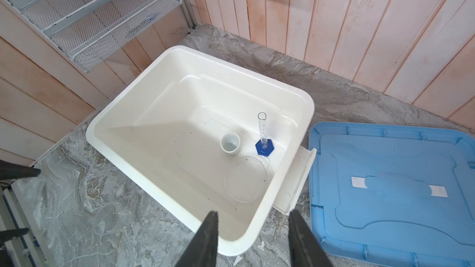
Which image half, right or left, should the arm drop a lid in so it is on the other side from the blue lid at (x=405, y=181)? Left.
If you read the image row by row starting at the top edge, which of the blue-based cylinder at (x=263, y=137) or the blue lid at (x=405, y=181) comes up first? The blue-based cylinder.
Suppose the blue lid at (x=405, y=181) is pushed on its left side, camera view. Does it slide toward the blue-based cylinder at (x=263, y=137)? No.
